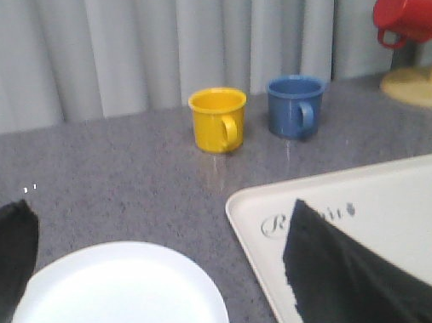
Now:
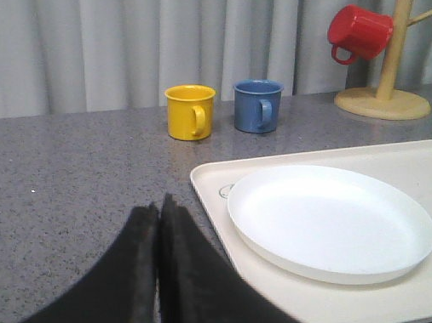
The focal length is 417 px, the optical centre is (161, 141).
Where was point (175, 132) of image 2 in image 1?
[203, 144]
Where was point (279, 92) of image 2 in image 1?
[320, 93]
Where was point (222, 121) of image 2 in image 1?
[254, 122]
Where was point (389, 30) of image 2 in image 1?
out of view
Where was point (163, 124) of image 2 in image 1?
[188, 130]
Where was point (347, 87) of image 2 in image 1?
[393, 67]
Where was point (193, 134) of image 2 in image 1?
[224, 147]
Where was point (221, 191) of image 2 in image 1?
[263, 227]
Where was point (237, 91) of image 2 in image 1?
[271, 94]
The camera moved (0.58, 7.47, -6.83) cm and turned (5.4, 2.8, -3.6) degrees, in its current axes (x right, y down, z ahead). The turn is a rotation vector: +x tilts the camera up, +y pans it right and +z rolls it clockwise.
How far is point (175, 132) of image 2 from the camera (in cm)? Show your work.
In image 1: (203, 144)
Lens distortion: small
Without the rotation = (203, 144) rotated by (-5.4, -2.8, 3.6) degrees = (181, 185)
Shift in y = 185 - 132 = 53 px
Pixels from centre = 185 - 141 = 44 px
Depth = (focal length · move down - pixels from centre · move ahead) / shift = (417 · 7.47 - 44 · (-6.83)) / 53 = (3114.99 - (-300.52)) / 53 = 3415.51 / 53 = 64.4 cm
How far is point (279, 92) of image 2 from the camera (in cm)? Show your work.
In image 1: (320, 93)
Lens distortion: small
Without the rotation = (320, 93) rotated by (-5.4, -2.8, 3.6) degrees = (298, 142)
Shift in y = 142 - 92 = 50 px
Pixels from centre = 142 - 141 = 1 px
Depth = (focal length · move down - pixels from centre · move ahead) / shift = (417 · 7.47 - 1 · (-6.83)) / 50 = (3114.99 - (-6.83)) / 50 = 3121.82 / 50 = 62.4 cm
